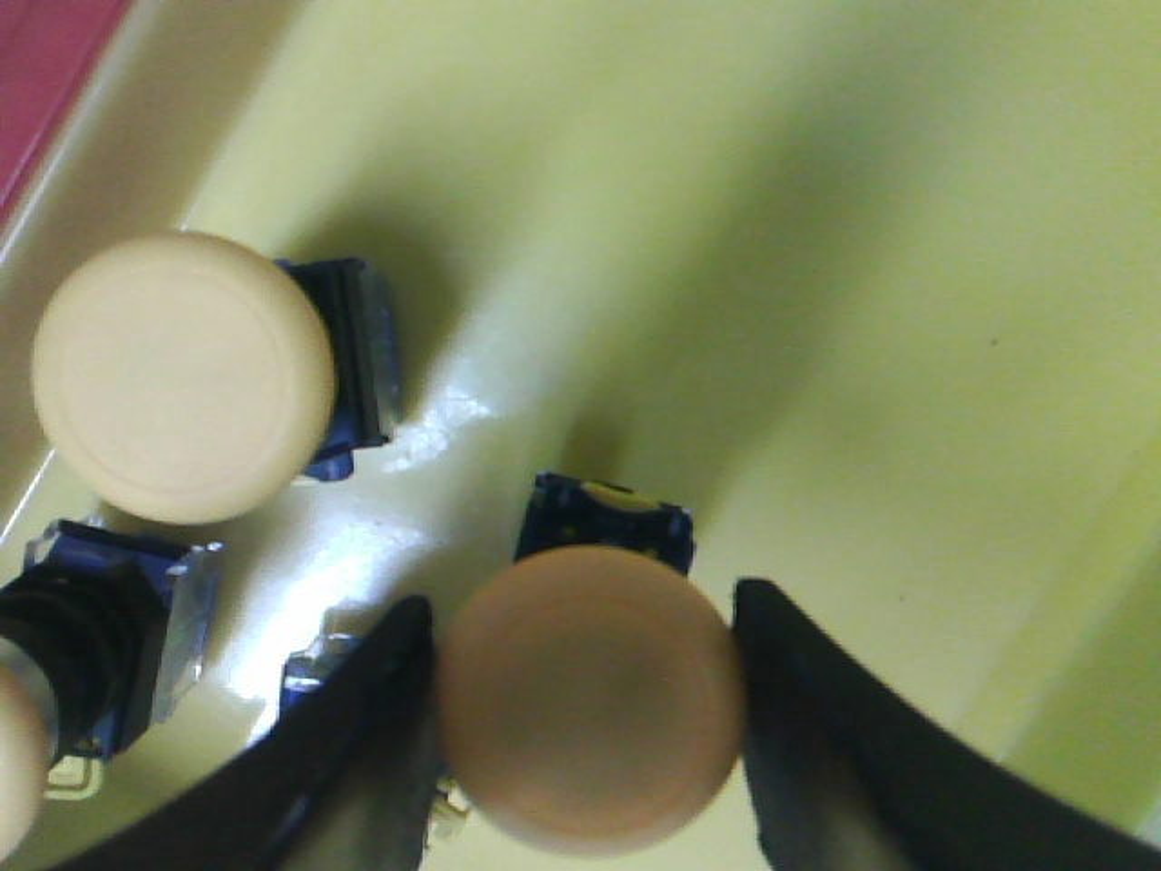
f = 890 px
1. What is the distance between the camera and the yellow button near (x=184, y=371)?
about 118 millimetres
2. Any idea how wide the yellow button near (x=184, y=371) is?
about 37 millimetres
